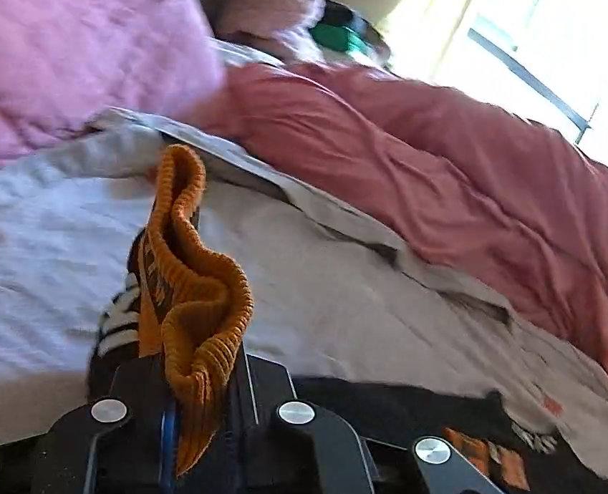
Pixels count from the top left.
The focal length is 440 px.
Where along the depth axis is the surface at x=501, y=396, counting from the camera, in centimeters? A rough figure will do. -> around 44 centimeters
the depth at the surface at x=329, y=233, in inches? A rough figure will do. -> around 22 inches
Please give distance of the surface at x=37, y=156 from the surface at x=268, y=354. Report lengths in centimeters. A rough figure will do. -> around 25 centimeters
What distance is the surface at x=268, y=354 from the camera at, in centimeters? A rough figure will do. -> around 32 centimeters
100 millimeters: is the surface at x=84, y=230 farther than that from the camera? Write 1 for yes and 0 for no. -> 1
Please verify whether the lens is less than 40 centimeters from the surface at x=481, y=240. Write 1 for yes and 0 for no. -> 0
